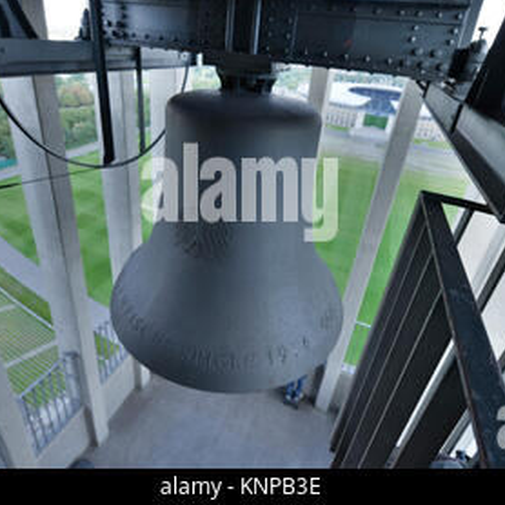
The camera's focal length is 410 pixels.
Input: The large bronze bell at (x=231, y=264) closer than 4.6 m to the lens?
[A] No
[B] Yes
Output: [B]
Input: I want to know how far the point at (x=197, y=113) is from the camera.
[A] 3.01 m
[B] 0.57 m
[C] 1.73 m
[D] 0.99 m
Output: [A]
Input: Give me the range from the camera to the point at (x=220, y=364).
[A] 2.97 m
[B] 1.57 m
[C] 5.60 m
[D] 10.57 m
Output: [A]
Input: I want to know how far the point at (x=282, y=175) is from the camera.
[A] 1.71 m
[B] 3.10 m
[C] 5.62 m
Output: [B]
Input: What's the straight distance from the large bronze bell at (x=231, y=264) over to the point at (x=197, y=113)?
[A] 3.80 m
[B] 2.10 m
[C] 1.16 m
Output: [C]
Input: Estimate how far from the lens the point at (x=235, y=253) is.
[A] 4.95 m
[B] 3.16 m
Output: [B]
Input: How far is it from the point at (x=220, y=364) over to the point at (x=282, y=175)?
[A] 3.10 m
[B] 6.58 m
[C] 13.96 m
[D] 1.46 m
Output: [D]
